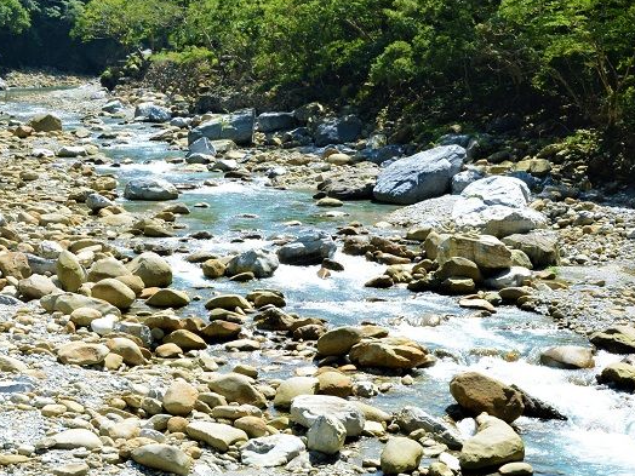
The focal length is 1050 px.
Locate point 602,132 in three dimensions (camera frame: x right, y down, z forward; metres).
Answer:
(7.57, -2.79, 28.47)

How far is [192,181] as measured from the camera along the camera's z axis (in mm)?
30382

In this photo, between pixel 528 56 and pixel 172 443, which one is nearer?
pixel 172 443

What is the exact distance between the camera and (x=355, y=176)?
30.4 metres

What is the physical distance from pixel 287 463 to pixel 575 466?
3092mm

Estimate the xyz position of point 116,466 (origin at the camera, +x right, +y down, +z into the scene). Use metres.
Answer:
(-1.97, 2.25, 10.17)

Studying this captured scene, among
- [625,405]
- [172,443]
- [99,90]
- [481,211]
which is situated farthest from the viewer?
[99,90]

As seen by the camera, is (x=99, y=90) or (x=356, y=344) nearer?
(x=356, y=344)

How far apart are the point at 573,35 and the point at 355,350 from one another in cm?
1555

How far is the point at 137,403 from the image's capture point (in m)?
11.9

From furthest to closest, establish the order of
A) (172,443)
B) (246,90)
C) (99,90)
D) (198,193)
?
1. (99,90)
2. (246,90)
3. (198,193)
4. (172,443)

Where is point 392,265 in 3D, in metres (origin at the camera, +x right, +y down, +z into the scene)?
(1.42, 0.53, 20.09)

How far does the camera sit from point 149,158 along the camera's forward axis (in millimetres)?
35339

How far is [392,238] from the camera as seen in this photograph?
2308cm

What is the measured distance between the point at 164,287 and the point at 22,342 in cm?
439

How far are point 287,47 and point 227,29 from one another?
9620mm

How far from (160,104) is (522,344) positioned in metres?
39.5

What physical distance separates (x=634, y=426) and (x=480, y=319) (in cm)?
467

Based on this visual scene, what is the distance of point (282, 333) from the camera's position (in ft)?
52.3

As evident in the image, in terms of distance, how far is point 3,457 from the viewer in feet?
32.3

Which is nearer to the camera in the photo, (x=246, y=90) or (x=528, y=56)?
(x=528, y=56)

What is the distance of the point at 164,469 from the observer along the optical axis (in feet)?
33.4

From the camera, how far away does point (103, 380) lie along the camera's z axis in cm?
1266
